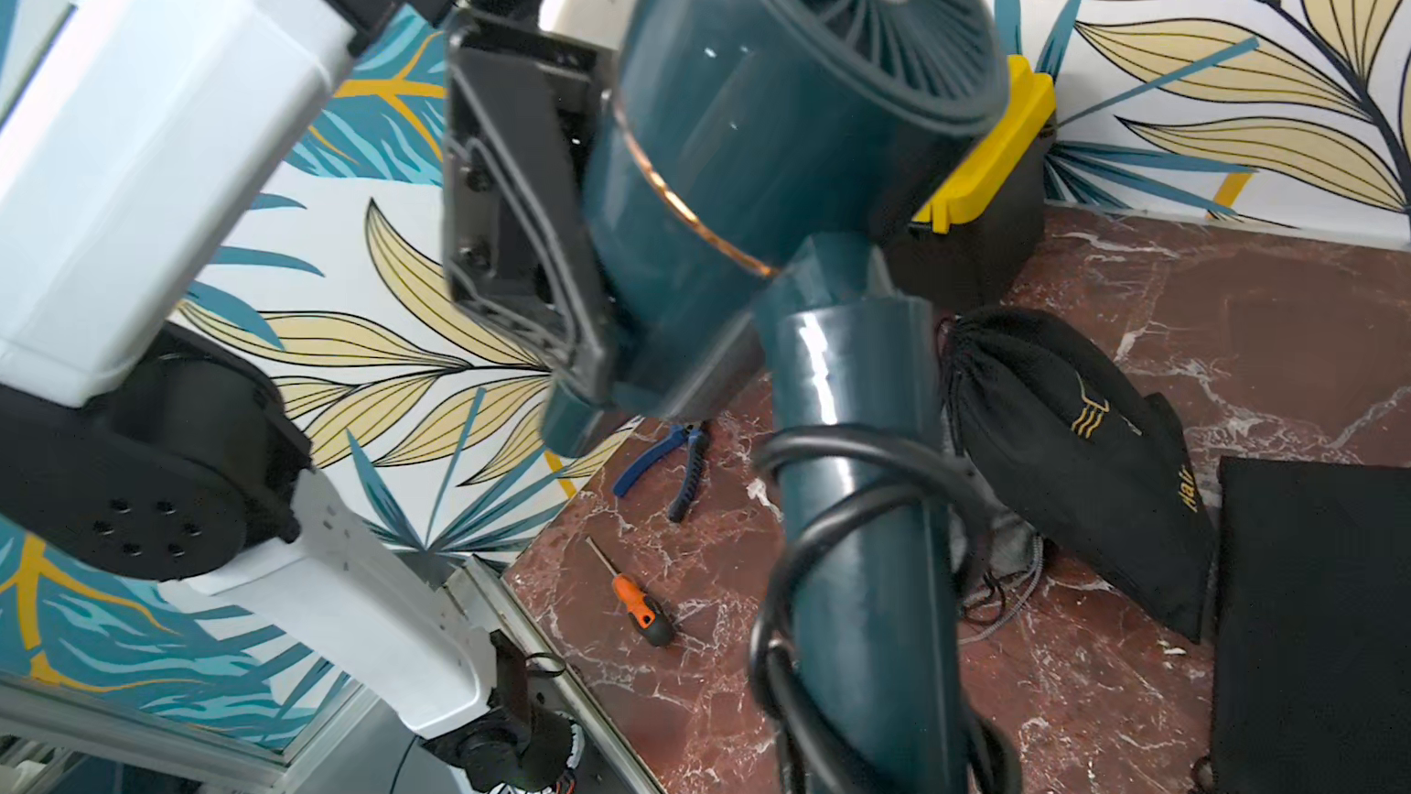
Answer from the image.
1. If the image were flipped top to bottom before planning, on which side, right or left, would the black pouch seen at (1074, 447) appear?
right
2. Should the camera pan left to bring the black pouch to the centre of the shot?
no
